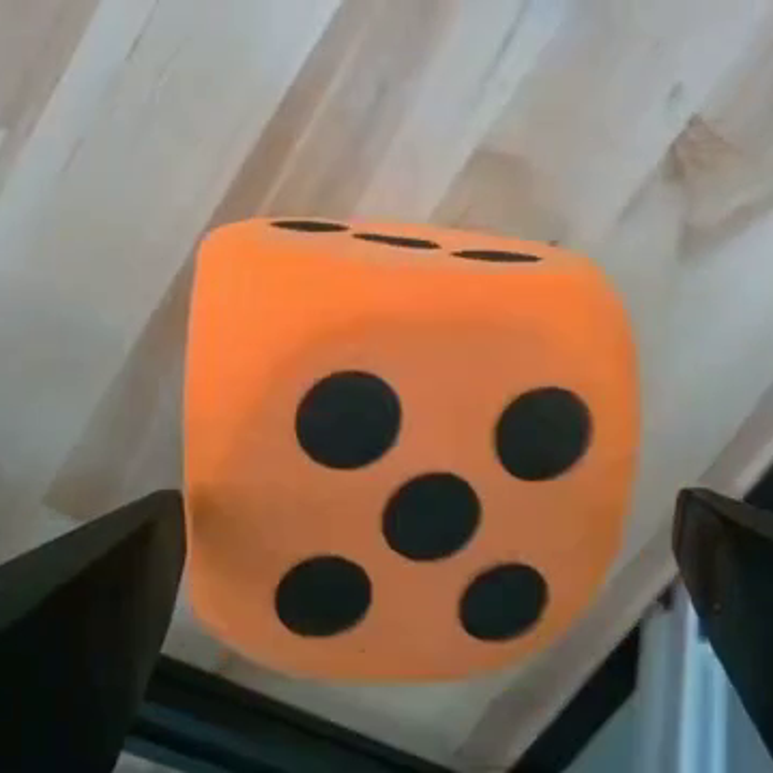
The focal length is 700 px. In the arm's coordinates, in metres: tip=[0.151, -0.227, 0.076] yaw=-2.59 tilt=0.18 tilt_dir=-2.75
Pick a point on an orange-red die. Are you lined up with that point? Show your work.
Orange-red die: at (411, 383)
Going straight down, the gripper lands at: (426, 494)
Offset right in the picture ≈ -0.003 m
Offset up in the picture ≈ 0.020 m
Picture right, in the arm's axes = (cos(yaw), sin(yaw)) = (cos(-2.59), sin(-2.59)) = (-0.852, -0.524)
Picture up, in the arm's axes = (-sin(yaw), cos(yaw)) = (0.524, -0.852)
Move = offset right × picture right + offset up × picture up = -0.003 × (-0.852, -0.524) + 0.020 × (0.524, -0.852) = (0.013, -0.015) m
Goal = tip + move = (0.151, -0.227) + (0.013, -0.015) = (0.164, -0.242) m
Distance to move = √(0.013² + (-0.015)²) = 0.01985 m
Lined up (within 0.02 m)? 0.01985 < 0.02, so yes
